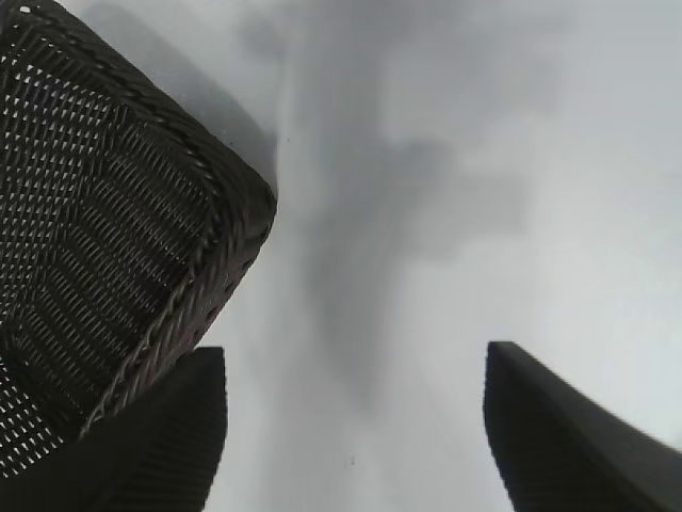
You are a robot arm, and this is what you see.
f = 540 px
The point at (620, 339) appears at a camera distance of 0.253 metres.
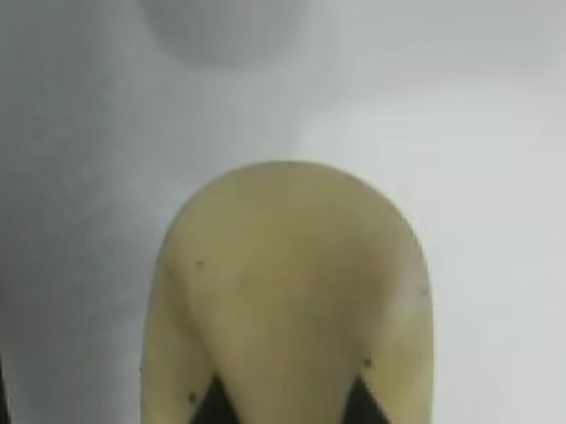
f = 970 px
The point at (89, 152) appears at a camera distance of 0.266 metres.
